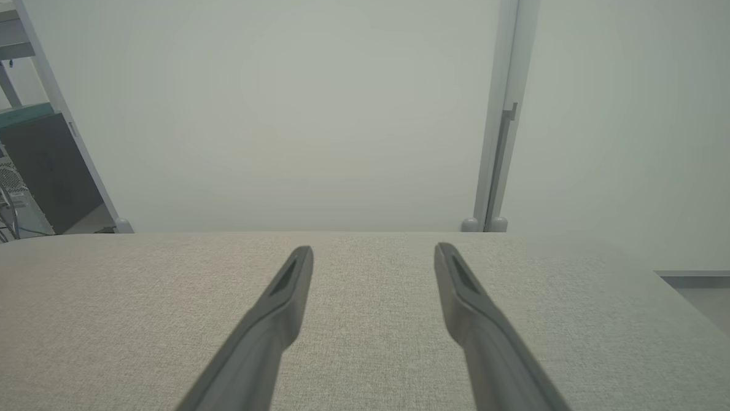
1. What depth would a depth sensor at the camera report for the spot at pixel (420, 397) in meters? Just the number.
0.216
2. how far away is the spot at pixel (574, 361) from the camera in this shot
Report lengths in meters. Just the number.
0.239
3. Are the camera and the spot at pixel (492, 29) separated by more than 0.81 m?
no
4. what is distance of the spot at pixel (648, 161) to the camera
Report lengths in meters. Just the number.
0.638
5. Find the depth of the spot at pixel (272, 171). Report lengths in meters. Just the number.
0.727
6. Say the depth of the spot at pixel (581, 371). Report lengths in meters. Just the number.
0.231
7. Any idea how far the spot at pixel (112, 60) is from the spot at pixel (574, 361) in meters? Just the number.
0.932
